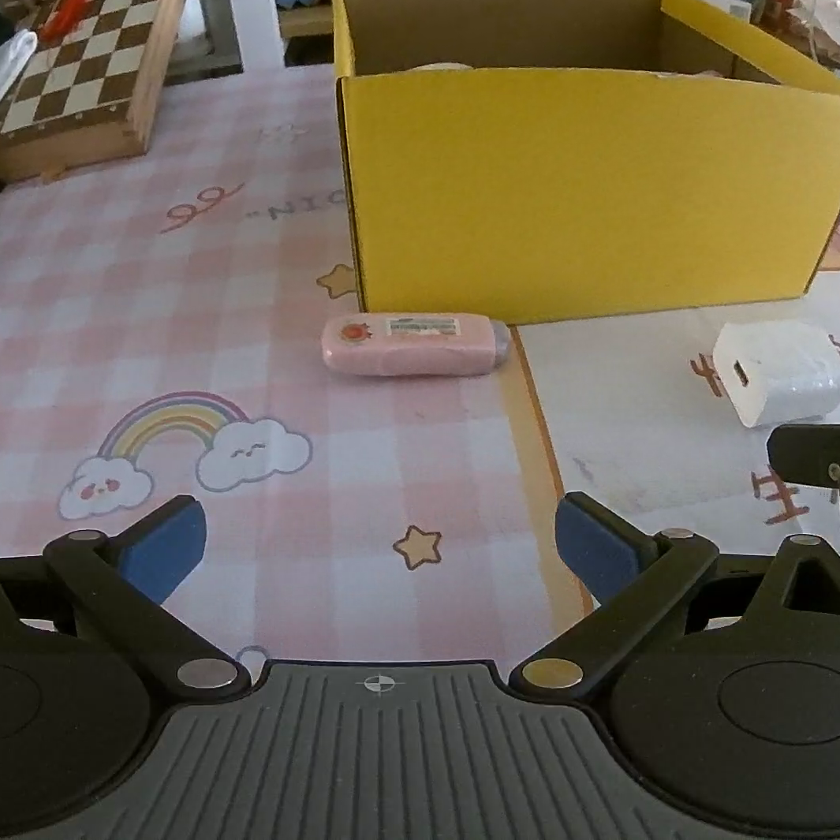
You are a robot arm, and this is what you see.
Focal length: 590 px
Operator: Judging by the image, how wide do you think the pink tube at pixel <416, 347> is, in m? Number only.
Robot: 0.025
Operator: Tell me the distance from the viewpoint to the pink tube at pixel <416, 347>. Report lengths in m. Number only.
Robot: 0.226
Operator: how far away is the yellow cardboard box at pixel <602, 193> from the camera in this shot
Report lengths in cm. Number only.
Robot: 20.3
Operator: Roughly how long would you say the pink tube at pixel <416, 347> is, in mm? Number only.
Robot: 74
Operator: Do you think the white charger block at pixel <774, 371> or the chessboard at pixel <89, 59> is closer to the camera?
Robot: white charger block
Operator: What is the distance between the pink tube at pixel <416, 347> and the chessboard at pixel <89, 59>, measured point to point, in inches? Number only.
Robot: 15.0
